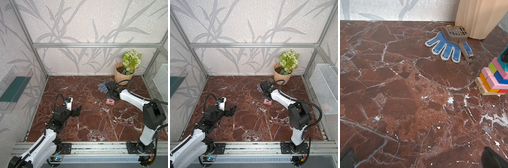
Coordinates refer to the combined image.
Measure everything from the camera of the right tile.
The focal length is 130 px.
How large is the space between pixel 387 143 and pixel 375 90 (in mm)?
113

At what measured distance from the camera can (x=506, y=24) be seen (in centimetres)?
77.4

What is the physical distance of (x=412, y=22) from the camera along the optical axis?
526mm

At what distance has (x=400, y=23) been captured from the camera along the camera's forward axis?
0.49 metres

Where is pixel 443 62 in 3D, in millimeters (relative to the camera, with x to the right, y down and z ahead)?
(59, -62, 407)

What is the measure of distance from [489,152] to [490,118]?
0.26m

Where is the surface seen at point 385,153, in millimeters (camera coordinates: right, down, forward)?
(-65, 108, 216)

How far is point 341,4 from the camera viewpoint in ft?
1.37

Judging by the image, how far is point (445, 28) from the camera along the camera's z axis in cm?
50.3

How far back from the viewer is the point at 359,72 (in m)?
0.30

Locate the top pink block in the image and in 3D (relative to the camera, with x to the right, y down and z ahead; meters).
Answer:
[496,64], at (0.187, -0.049, 0.345)

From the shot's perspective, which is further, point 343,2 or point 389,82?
point 343,2

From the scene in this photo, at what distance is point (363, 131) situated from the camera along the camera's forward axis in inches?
8.99

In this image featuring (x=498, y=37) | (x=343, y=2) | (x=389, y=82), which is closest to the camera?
(x=389, y=82)

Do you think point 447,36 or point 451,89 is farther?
point 447,36

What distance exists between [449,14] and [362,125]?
613 millimetres

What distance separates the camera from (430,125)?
268 millimetres

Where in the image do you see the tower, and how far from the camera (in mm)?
(494, 81), 336 mm

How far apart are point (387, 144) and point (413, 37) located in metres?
0.34
